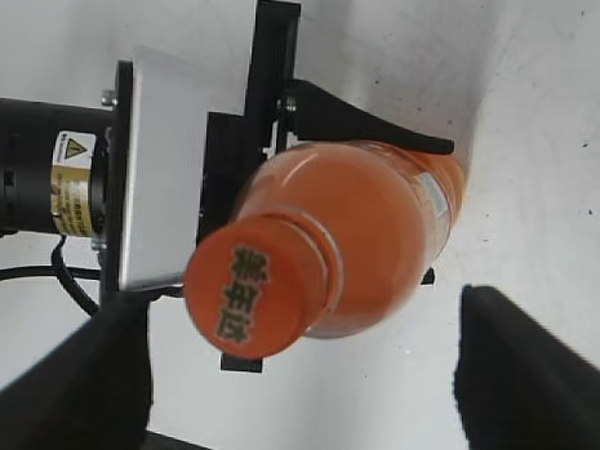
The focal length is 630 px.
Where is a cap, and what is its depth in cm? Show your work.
Position in the image: (258, 273)
Edge pixels: (197, 327), (315, 244)
Apparent size = √((315 - 197)² + (327 - 244)²) = 144 px
Physical size ≈ 3.1 cm
Distance from the camera = focal length · physical size / apparent size = 630 · 3.1 / 144 = 13.6 cm
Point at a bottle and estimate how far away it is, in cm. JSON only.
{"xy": [338, 228], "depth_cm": 15.9}
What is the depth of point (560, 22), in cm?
32.3
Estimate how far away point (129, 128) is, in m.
0.185
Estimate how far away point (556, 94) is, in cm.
32.8
